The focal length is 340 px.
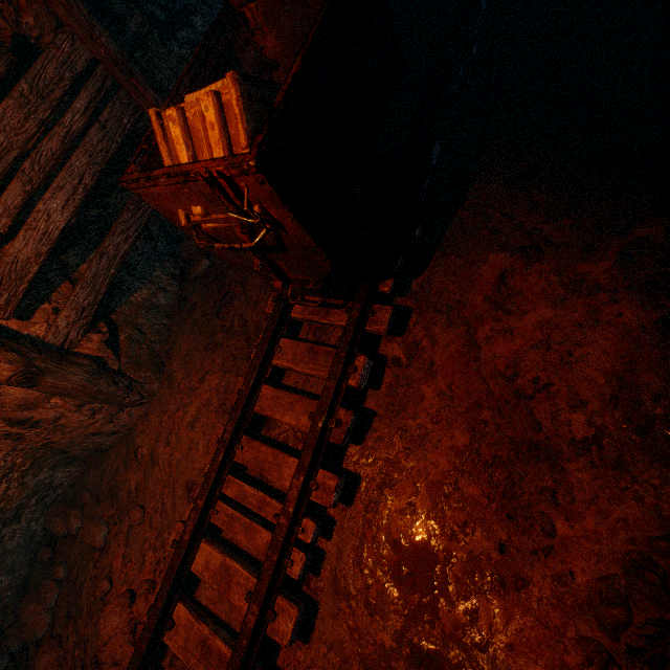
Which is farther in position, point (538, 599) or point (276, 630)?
point (276, 630)

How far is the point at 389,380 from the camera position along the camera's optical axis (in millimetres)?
2588

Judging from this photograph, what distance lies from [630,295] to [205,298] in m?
3.75

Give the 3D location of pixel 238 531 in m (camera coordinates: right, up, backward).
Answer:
(-0.67, -1.35, -2.31)

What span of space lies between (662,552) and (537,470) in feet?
1.85

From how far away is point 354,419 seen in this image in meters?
2.30

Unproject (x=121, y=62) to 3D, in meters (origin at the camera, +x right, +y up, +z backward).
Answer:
(-1.81, 2.32, -2.85)

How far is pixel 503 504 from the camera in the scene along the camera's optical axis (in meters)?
1.93

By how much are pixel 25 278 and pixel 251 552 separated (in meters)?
2.86

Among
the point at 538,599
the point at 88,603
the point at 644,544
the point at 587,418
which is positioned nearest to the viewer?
the point at 644,544

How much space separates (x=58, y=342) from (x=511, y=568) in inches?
151

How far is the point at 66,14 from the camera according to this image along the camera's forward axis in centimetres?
256

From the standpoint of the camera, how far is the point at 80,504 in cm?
349

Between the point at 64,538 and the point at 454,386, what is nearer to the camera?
the point at 454,386

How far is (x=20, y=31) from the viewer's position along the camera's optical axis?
107 inches

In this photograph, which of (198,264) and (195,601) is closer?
(195,601)

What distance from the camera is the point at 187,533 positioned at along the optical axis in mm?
2371

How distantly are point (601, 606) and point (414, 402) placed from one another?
4.40 ft

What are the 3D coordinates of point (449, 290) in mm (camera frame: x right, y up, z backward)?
(891, 346, -2604)

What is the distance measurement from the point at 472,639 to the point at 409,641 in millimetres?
343

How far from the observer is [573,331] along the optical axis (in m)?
2.08

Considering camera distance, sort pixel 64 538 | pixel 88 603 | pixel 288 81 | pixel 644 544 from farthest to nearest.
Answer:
pixel 64 538 → pixel 88 603 → pixel 644 544 → pixel 288 81

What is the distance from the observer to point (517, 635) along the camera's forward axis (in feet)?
5.41
